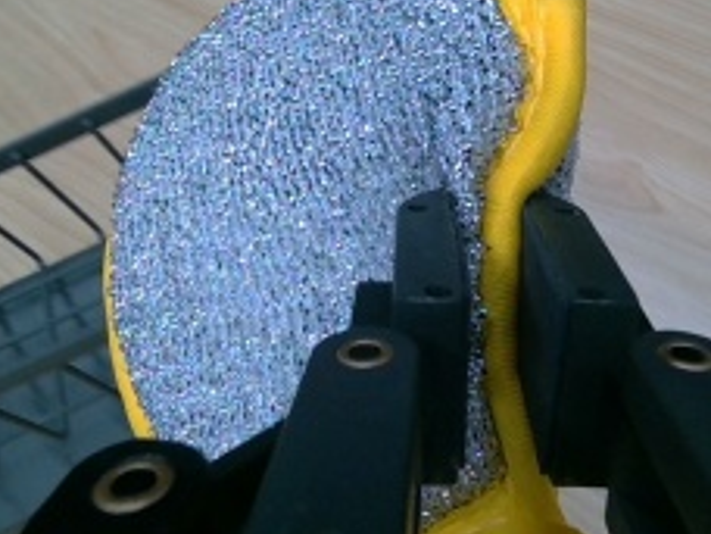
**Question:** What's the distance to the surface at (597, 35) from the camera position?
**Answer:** approximately 339 millimetres

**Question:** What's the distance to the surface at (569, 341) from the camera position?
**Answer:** approximately 73 millimetres

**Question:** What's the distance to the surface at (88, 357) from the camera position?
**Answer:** approximately 295 millimetres

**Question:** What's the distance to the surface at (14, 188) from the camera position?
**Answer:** approximately 385 millimetres

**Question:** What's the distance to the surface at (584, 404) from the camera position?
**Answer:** approximately 75 millimetres

